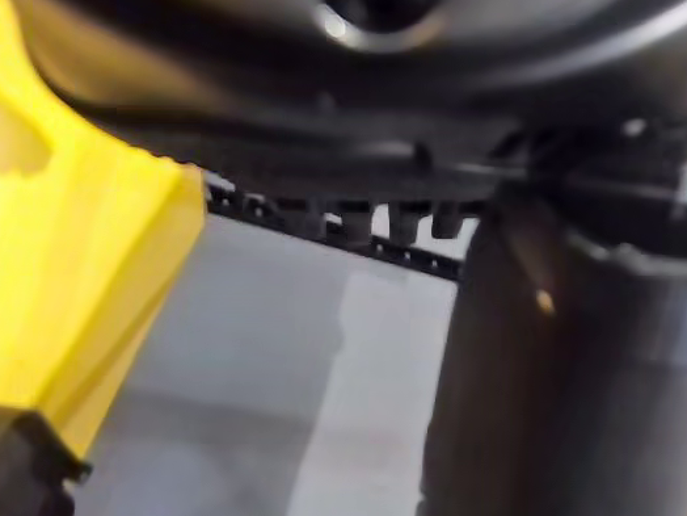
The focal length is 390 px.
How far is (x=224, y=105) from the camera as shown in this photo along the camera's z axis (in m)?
0.051

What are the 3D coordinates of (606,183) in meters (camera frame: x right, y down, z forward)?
(0.038, -0.011, 0.054)

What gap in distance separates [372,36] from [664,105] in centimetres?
3.9

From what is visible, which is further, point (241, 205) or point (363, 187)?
point (241, 205)

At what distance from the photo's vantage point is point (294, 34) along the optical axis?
4.6 cm

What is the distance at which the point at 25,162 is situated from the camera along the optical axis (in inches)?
10.31

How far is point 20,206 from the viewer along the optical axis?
0.875ft

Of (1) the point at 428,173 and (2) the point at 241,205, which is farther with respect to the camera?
(2) the point at 241,205

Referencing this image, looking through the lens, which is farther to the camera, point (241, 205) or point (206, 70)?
point (241, 205)

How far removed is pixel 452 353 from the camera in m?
0.064

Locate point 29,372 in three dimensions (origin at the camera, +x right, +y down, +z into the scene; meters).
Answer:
(-0.236, 0.087, 0.319)

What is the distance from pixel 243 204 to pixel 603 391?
65.8cm

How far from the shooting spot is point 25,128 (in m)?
0.255

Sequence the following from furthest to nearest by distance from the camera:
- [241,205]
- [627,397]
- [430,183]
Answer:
[241,205] → [430,183] → [627,397]

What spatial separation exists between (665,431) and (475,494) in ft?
0.094

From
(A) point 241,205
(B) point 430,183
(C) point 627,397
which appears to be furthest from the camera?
(A) point 241,205

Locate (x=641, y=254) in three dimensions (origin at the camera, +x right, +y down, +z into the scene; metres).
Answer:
(0.035, 0.000, 0.043)

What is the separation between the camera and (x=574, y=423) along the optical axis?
0.142 feet

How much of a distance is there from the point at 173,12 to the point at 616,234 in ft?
0.191

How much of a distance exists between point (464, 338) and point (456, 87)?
36 mm

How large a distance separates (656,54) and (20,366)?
0.390 m

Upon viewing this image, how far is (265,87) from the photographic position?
4.9 cm

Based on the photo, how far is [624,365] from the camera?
40 millimetres
